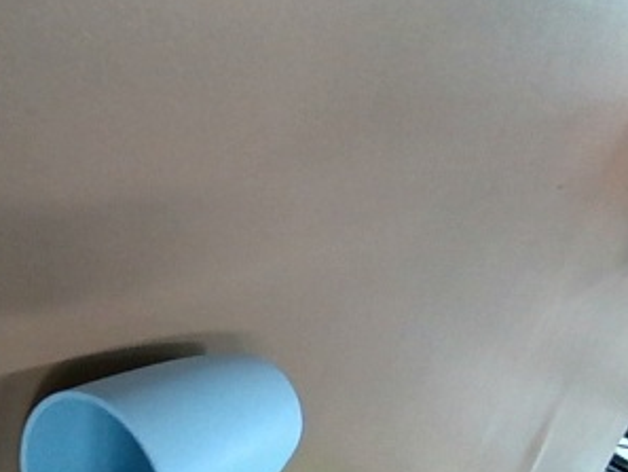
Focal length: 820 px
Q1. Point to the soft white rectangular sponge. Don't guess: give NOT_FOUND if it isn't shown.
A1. NOT_FOUND

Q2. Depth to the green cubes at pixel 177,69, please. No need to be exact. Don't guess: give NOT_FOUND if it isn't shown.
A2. NOT_FOUND

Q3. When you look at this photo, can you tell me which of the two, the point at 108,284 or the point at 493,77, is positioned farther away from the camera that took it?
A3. The point at 493,77 is the farther one.

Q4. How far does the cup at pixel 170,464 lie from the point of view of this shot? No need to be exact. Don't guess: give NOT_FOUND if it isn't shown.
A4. That's 11 in.

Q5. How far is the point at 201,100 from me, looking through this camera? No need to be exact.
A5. Somewhere near 12 in.

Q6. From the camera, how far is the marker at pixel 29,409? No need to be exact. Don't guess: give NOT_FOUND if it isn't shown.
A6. NOT_FOUND

